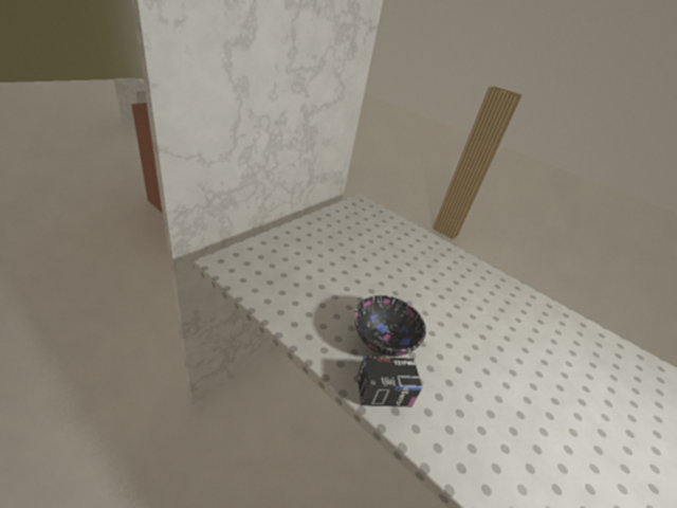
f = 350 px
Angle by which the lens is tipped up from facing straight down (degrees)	54
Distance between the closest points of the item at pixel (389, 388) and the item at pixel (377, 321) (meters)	0.010
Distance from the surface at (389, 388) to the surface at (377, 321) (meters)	0.181
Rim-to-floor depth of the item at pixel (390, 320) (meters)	0.056
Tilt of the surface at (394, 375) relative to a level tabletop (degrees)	0
